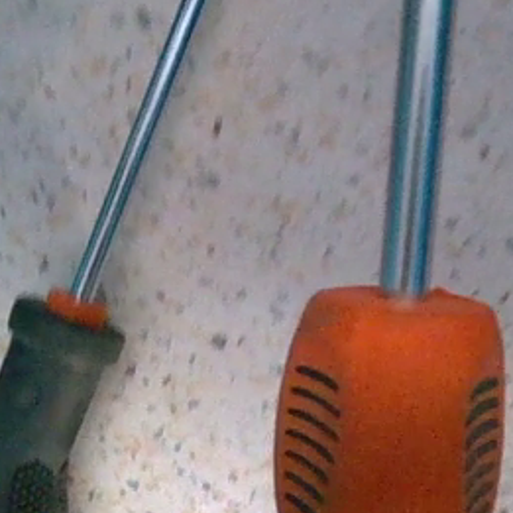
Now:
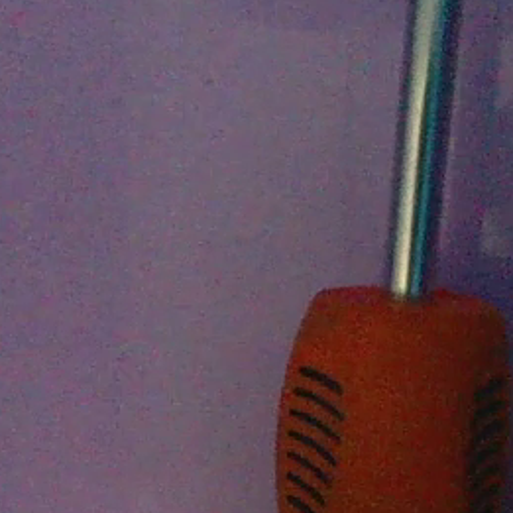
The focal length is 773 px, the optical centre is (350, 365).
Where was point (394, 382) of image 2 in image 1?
moved
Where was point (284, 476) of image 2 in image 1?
on the gripper
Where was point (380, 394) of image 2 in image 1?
moved
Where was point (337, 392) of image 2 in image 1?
moved
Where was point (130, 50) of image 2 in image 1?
out of view
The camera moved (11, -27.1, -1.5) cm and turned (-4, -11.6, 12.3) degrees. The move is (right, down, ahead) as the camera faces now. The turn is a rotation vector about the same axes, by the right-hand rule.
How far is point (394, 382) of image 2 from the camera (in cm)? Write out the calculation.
In image 1: it moved, so can't triangulate
Depth: about 6.9 cm
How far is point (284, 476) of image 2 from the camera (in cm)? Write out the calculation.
In image 1: it moves with the camera, so can't triangulate
Depth: about 7.6 cm
